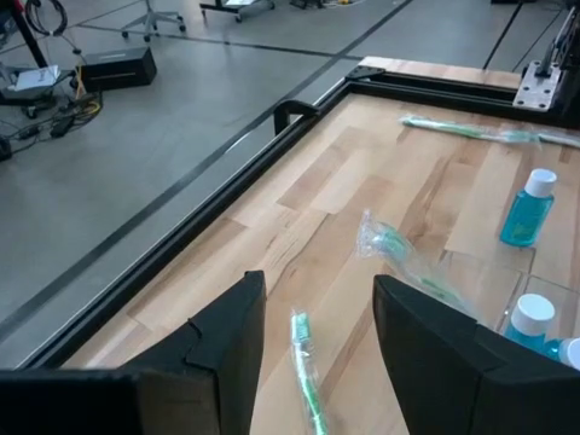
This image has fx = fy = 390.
> please estimate depth for the cup located at (547, 318)
Around 0.26 m.
> How far does the camera sit from the point at (154, 70)?
Around 3.21 m.
> I need to know which of the point at (151, 212) and the point at (382, 180) is farther from the camera.
The point at (151, 212).
> What distance is there between the cup located at (547, 318) and the point at (154, 70)?
Around 3.47 m.
> what's the real distance the point at (382, 180) to the point at (305, 110)
Around 0.20 m.
> what depth is the point at (157, 143) at
Around 2.40 m.
